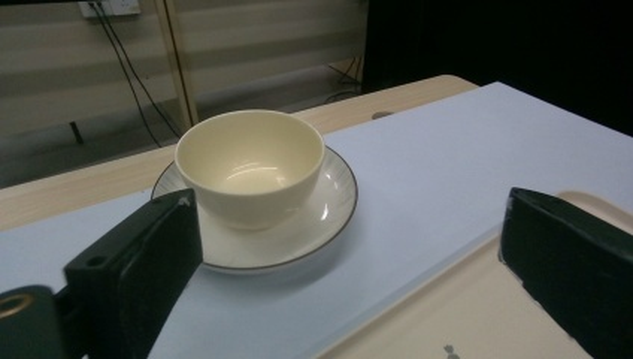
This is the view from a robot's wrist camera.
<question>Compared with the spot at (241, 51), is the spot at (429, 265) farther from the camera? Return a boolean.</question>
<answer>false</answer>
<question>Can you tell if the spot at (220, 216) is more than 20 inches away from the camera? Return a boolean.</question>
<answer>false</answer>
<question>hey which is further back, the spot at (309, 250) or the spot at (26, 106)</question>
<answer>the spot at (26, 106)</answer>
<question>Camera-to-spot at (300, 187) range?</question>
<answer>roughly 9.6 inches</answer>
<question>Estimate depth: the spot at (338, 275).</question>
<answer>roughly 10.2 inches</answer>
